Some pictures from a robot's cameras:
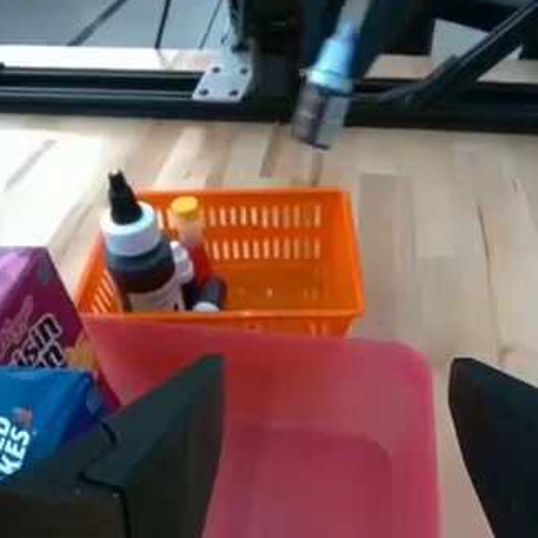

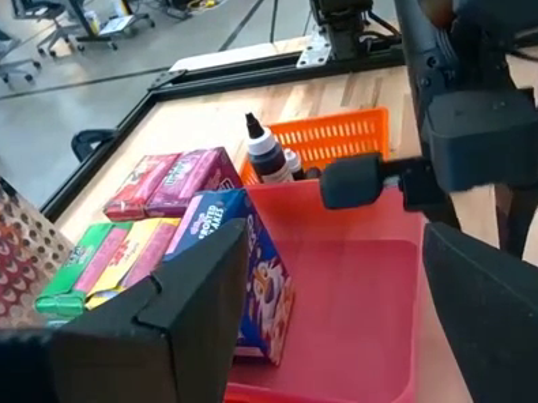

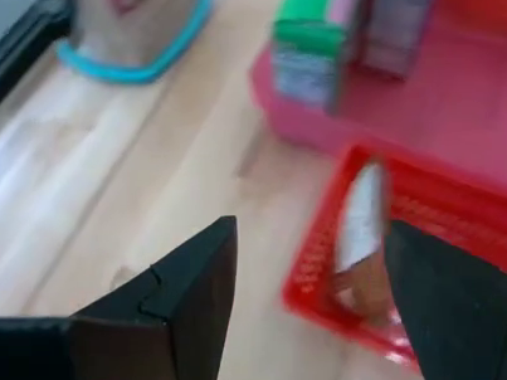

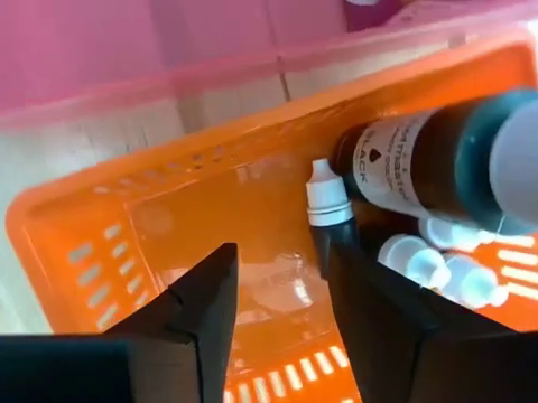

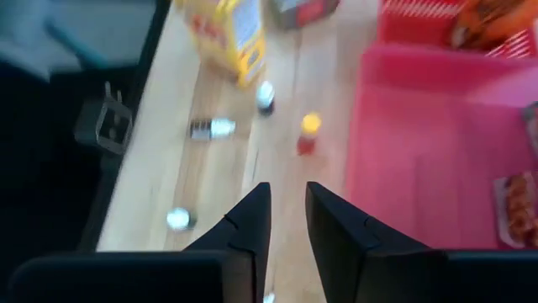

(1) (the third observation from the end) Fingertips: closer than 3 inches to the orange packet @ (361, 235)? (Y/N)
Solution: N
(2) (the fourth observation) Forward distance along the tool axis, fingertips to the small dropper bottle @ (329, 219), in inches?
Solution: Close to 1.3 inches.
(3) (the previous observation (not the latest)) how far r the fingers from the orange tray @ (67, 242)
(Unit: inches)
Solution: I'd put it at 2.5 inches.
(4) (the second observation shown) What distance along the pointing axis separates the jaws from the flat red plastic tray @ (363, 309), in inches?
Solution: 7.7 inches.
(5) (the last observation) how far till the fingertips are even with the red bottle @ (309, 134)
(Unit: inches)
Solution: Looks like 5.8 inches.
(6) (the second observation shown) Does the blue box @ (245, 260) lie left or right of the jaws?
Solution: Left.
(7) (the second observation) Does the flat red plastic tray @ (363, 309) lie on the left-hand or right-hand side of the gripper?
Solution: The flat red plastic tray @ (363, 309)? right.
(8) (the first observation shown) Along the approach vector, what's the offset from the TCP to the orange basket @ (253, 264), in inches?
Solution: 10.3 inches in the pointing direction.
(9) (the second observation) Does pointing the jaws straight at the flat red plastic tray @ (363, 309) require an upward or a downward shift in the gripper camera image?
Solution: Go down.
